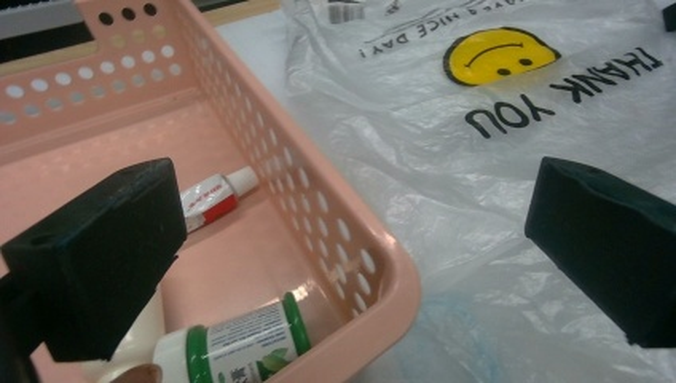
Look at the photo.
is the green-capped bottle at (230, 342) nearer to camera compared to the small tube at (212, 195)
Yes.
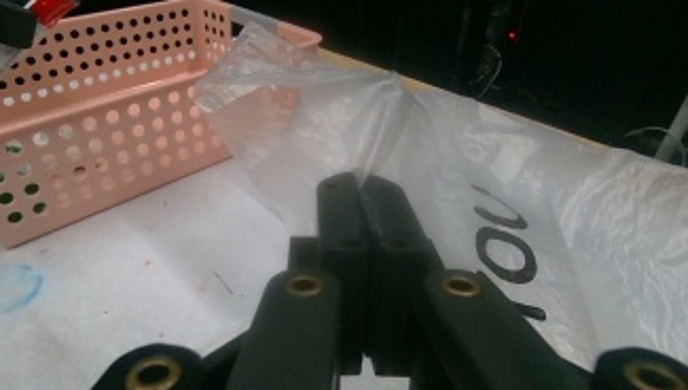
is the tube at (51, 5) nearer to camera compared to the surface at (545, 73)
Yes.
